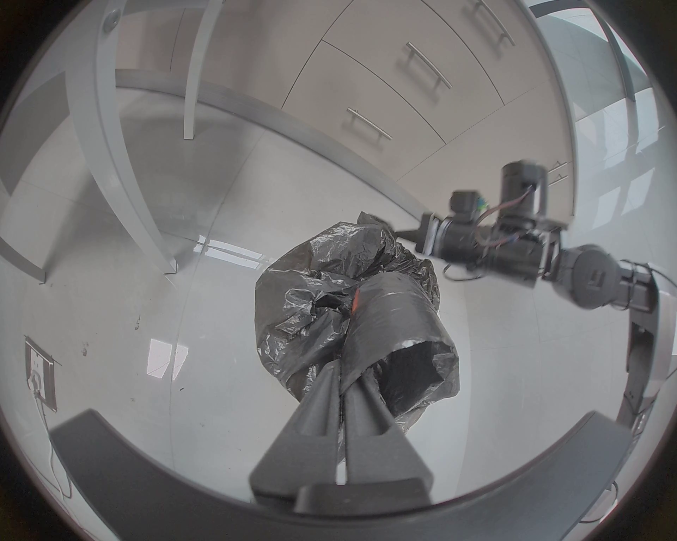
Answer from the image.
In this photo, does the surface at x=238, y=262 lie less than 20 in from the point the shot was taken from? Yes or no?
yes
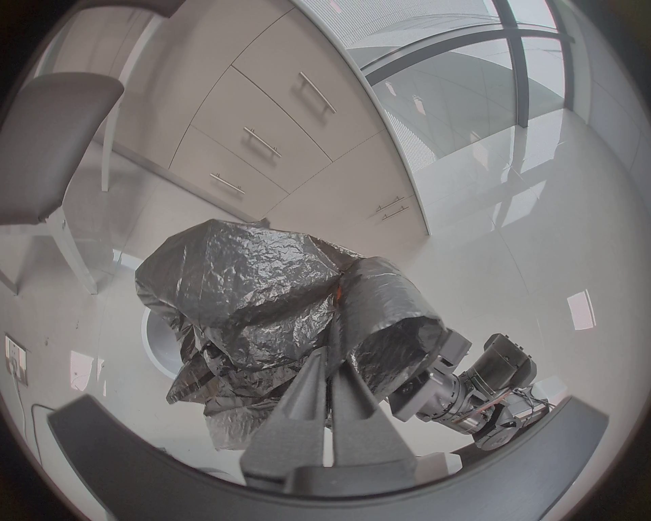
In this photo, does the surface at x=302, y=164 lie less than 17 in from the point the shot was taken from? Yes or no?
no
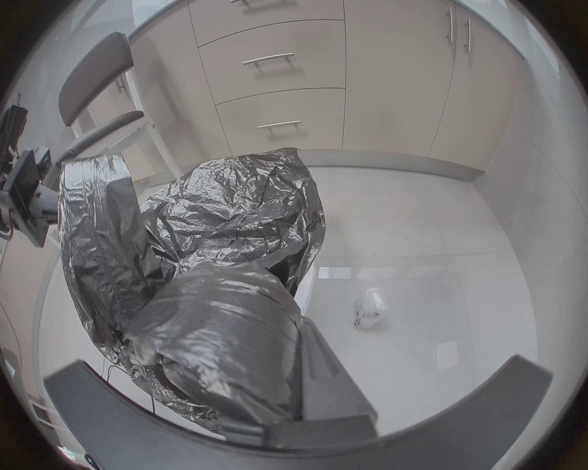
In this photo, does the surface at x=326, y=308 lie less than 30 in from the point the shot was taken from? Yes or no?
yes
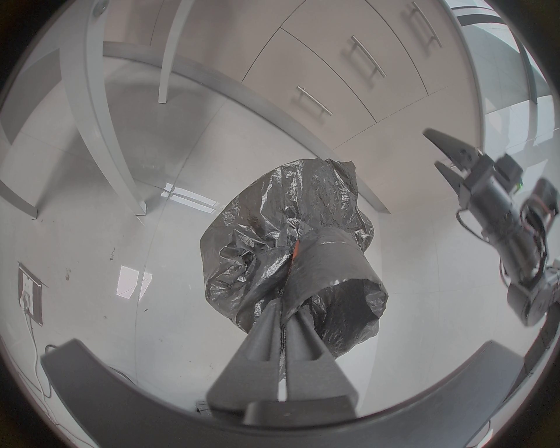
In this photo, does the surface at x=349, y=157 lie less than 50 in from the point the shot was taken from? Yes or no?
yes
